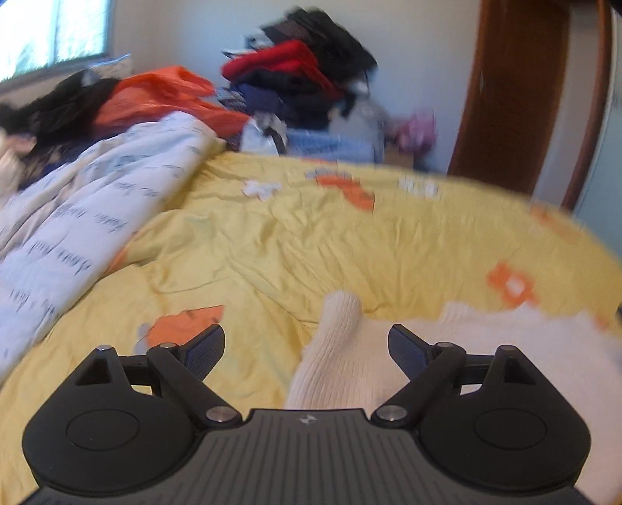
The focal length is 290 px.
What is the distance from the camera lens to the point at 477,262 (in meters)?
0.376

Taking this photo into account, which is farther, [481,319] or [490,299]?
[490,299]

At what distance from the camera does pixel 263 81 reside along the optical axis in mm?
1296

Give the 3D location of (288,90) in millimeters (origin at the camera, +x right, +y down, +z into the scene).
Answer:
(-93, -849, 1290)

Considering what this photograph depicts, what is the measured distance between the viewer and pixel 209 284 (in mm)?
290

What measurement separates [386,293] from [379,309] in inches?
1.06

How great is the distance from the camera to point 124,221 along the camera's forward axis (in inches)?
11.89

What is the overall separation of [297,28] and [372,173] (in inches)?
52.96

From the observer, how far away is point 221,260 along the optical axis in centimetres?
31.6

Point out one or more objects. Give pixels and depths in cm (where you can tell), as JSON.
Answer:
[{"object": "cream knitted garment", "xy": [486, 349]}, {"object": "yellow bedspread", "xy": [311, 241], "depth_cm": 36.6}, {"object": "orange bag", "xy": [155, 93], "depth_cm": 61.9}, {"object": "brown wooden door", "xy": [521, 89], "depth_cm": 152.2}]

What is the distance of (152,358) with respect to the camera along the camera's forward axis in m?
0.082

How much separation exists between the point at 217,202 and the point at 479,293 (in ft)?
1.245

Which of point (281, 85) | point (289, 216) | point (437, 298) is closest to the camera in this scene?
point (437, 298)

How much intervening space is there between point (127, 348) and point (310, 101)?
144.7cm

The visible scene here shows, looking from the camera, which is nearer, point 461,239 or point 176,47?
point 461,239

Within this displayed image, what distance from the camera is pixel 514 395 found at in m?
0.055

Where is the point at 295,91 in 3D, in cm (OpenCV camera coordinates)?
(-5.8, -84.8, 130.5)

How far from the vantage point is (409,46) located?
160.4cm
